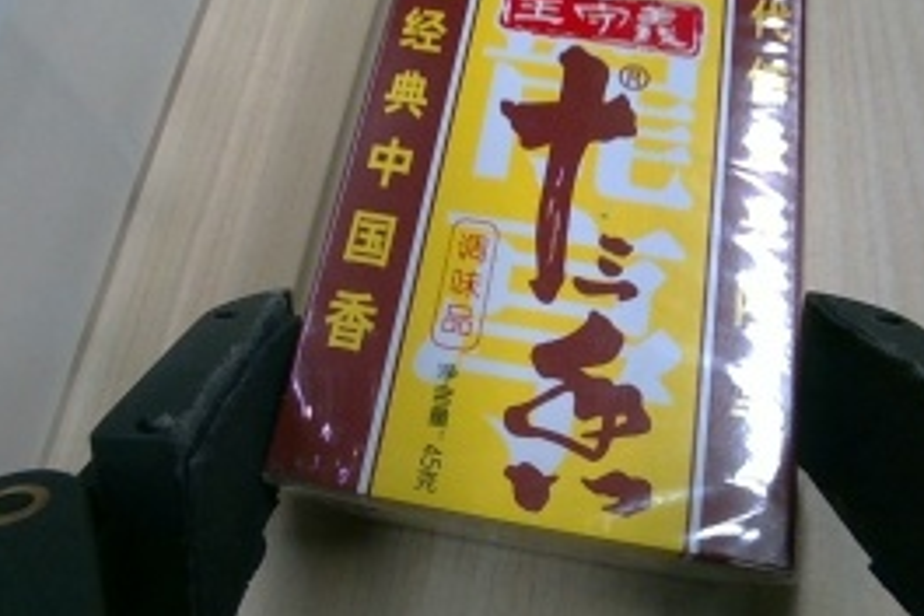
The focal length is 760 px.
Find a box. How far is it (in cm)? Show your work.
Pixel: (537, 386)
Opposite edges: (333, 212), (799, 225)
Span in the image = sqrt((799 - 333)^2 + (225 - 212)^2) = 466 px
True span ≈ 5.2 cm
Depth = focal length * true span / span in the image = 760 * 5.2 / 466 = 8.5 cm
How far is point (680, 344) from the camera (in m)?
0.088
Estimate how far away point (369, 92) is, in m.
0.096
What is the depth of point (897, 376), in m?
0.074
